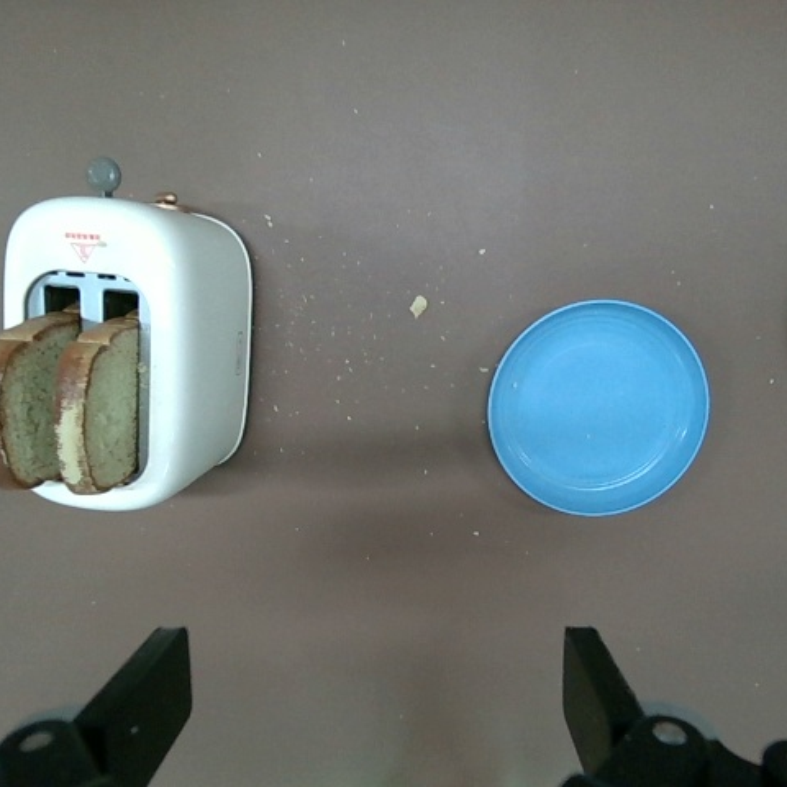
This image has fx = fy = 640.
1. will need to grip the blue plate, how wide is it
The blue plate measures 197 mm across.
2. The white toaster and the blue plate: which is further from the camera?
Of the white toaster and the blue plate, the one farther from the camera is the blue plate.
